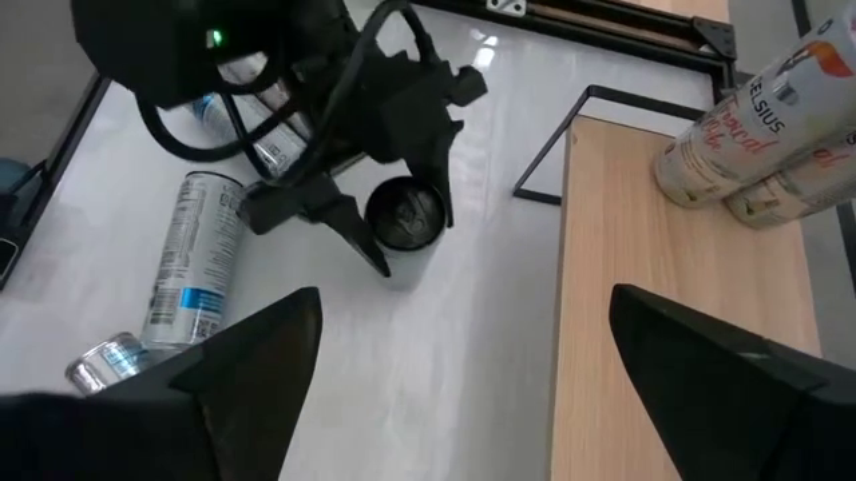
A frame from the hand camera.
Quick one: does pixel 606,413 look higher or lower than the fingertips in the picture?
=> lower
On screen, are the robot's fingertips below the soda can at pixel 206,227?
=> yes
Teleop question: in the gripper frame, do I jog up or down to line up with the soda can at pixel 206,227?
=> down
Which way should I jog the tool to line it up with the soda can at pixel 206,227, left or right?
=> left
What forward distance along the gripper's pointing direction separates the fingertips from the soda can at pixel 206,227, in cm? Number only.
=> 25.6
